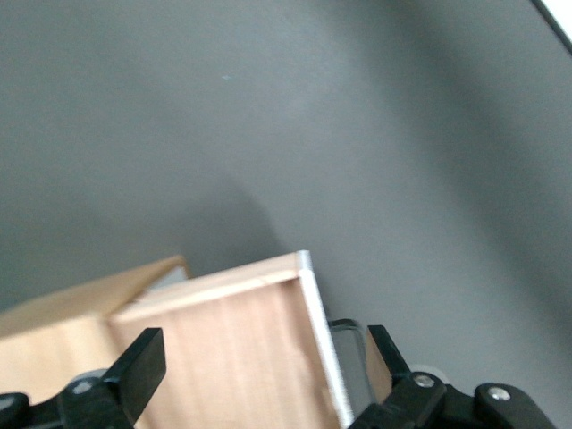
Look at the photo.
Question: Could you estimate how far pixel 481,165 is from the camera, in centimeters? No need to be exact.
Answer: 45 centimeters

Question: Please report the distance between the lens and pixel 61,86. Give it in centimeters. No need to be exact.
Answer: 48 centimeters

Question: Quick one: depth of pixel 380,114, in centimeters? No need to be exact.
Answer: 45 centimeters

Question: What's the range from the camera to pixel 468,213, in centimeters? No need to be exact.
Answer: 46 centimeters

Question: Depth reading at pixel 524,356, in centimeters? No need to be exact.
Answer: 48 centimeters

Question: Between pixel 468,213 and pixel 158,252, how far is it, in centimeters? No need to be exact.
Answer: 44 centimeters

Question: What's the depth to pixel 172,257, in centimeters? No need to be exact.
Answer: 50 centimeters

